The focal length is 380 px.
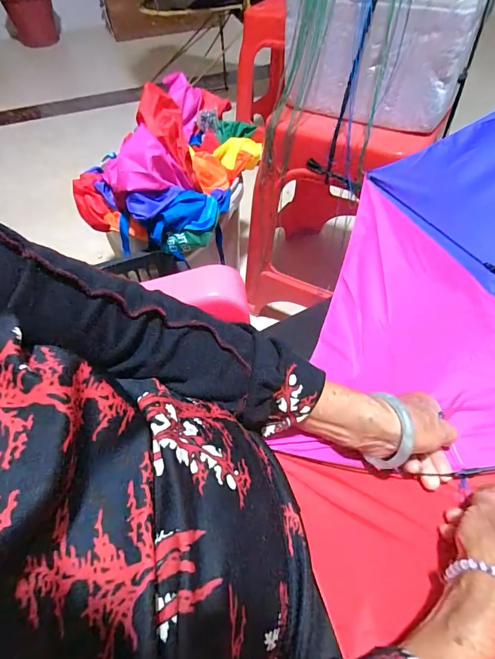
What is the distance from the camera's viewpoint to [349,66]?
1.983 feet

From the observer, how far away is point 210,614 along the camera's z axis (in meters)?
0.196

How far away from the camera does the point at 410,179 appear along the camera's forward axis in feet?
1.601

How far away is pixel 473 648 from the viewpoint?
0.754 feet

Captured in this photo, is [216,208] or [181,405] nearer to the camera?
[181,405]

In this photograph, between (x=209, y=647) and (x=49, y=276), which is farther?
(x=49, y=276)

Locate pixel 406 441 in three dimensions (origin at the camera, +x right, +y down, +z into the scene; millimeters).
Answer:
(139, 99, 331)

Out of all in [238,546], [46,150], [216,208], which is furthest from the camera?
[46,150]

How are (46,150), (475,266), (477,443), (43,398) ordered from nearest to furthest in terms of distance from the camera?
1. (43,398)
2. (477,443)
3. (475,266)
4. (46,150)

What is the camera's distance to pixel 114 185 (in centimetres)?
68.8

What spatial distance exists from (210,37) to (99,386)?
1992mm

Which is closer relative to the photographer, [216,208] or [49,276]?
[49,276]

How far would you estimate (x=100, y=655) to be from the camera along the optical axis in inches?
6.66

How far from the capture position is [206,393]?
32.3 cm

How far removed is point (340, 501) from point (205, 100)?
2.924 ft

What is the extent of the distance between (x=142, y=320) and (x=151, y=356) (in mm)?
30

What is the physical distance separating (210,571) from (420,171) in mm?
507

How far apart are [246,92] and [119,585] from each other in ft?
7.739

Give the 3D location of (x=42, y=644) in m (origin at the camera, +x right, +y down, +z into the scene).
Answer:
(-0.083, 0.128, 0.154)

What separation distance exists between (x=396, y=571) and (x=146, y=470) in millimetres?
233

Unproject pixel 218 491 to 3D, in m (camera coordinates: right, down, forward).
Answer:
(-0.018, 0.101, 0.236)

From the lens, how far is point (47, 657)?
0.502 ft

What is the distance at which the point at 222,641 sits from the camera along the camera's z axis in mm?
194
